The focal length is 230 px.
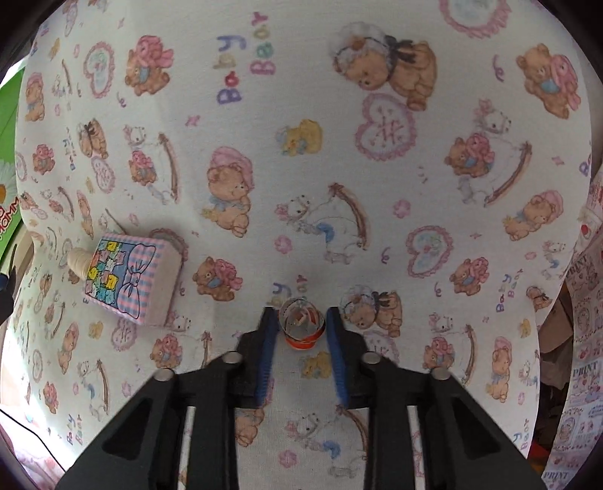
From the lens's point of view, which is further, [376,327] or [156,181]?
[376,327]

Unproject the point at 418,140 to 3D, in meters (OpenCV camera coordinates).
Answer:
(0.047, -0.046, 0.077)

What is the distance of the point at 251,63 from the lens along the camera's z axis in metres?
0.06

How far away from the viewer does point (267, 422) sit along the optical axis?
0.10 meters

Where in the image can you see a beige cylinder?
(77,260)

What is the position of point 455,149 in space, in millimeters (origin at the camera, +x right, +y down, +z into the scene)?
(64, -44, 74)

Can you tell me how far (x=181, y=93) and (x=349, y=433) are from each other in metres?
0.18

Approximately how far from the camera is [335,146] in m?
0.09

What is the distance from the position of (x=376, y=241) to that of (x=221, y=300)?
3.78 inches

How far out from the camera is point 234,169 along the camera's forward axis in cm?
9.7

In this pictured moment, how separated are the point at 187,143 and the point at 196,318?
9.9 centimetres

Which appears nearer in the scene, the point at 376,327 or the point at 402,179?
the point at 402,179

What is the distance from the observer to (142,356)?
11.2 cm

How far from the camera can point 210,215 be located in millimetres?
117

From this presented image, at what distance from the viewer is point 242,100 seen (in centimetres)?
7.4

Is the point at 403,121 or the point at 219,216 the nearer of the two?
the point at 403,121

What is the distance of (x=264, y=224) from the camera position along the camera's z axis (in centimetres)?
11.6

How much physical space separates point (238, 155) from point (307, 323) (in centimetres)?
9.2
